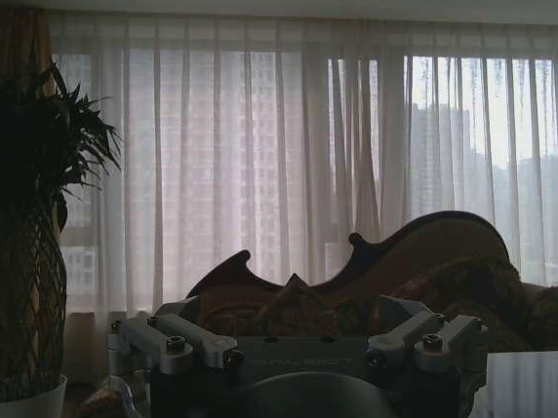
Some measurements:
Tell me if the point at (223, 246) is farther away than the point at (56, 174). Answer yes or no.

yes

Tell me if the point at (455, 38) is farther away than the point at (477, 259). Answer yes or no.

yes

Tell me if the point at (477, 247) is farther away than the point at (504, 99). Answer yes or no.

no

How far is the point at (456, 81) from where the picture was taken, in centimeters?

264 centimeters

